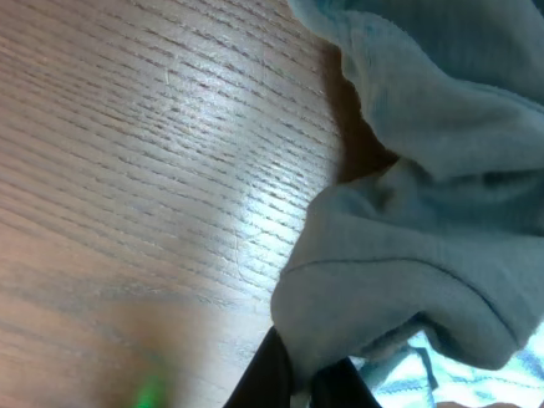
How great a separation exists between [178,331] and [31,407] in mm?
137

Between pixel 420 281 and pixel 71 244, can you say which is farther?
pixel 71 244

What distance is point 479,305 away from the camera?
0.102 metres

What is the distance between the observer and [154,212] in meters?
0.159

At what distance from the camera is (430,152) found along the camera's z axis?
11.1 centimetres

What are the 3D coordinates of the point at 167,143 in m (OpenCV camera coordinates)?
(-0.035, -0.021, 0.141)

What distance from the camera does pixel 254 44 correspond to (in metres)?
0.118

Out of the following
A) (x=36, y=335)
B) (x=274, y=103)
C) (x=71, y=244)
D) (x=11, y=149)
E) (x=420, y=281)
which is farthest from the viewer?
(x=36, y=335)

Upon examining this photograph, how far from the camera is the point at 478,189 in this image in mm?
113

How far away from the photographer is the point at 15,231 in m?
0.173

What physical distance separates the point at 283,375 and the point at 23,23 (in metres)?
0.124

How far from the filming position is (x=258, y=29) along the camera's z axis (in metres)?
0.116

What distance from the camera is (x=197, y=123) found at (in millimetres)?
135

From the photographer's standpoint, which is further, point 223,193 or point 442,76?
point 223,193

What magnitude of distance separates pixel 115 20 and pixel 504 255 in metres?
0.129

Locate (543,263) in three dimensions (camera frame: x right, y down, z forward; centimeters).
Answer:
(7.7, 1.7, 10.9)

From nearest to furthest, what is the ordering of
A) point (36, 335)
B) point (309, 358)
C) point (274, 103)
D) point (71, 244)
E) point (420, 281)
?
point (309, 358), point (420, 281), point (274, 103), point (71, 244), point (36, 335)

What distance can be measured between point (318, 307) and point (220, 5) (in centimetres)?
8.6

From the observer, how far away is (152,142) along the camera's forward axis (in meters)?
0.141

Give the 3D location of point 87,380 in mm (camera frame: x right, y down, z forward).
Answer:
(-104, 100, 237)

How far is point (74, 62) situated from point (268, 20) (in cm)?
6.2

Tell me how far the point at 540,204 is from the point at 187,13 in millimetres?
115

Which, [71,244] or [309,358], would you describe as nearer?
[309,358]
